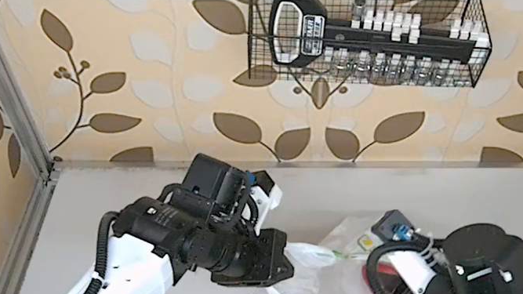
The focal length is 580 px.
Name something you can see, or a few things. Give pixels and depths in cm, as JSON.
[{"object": "black handled tool in basket", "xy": [300, 30], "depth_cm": 85.7}]
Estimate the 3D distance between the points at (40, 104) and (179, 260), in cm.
76.3
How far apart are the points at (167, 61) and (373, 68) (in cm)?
40.2
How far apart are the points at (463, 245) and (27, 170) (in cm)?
100.8
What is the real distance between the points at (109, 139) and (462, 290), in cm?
91.2
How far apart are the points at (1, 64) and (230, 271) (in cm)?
69.2
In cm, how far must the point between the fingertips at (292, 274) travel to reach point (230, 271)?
13.1
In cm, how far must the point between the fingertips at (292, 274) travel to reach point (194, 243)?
24.3
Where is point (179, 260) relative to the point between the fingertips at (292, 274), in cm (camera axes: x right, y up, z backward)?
-11.5, 3.2, 22.4
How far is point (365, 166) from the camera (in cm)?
125.8
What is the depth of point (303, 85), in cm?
111.9
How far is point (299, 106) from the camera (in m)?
1.149
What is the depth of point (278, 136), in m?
1.220
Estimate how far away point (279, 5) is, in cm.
82.3
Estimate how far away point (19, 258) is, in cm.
113.6
